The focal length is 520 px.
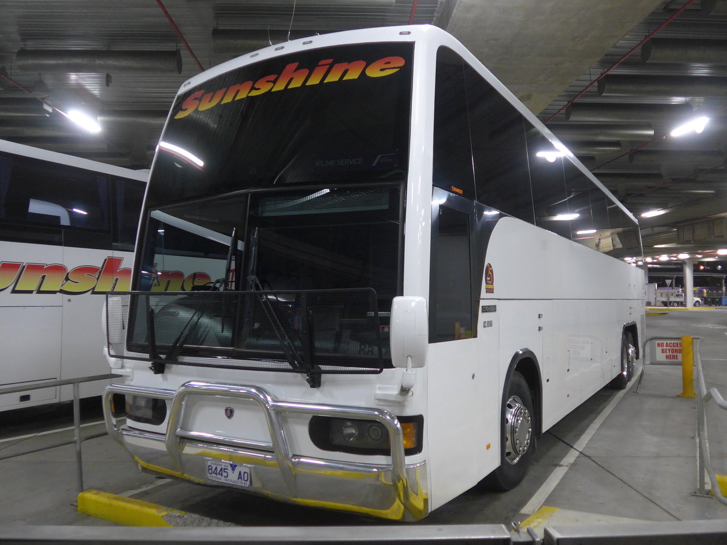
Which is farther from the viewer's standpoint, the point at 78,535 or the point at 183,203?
the point at 183,203

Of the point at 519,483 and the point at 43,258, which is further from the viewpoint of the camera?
the point at 43,258

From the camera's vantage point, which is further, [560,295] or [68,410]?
[68,410]

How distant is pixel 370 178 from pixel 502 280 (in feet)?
5.73

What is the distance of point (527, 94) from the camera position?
32.7 feet

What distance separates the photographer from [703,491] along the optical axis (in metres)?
4.77

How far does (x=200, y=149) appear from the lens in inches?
159

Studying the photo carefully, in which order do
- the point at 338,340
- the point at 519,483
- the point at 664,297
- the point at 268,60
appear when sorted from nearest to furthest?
1. the point at 338,340
2. the point at 268,60
3. the point at 519,483
4. the point at 664,297

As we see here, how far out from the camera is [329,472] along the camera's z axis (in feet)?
10.2

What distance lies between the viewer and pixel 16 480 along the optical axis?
17.9 ft

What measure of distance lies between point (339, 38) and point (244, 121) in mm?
917

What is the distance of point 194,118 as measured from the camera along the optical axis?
4.20 meters

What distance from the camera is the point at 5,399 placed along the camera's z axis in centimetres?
677

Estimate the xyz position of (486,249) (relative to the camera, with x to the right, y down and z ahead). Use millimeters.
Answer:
(982, -186, 4121)

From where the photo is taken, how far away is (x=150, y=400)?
392cm

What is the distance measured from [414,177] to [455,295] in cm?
93

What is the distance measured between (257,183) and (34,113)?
497 inches

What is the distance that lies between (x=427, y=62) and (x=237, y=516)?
3777 millimetres

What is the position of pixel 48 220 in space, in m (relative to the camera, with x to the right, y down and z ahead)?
(-4.45, -0.73, 7.32)

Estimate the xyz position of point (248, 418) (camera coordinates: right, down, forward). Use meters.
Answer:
(-0.75, 0.95, 3.39)

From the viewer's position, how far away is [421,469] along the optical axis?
10.0 ft

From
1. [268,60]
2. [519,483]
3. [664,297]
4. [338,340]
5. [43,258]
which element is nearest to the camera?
[338,340]

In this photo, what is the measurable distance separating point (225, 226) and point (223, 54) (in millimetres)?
6702
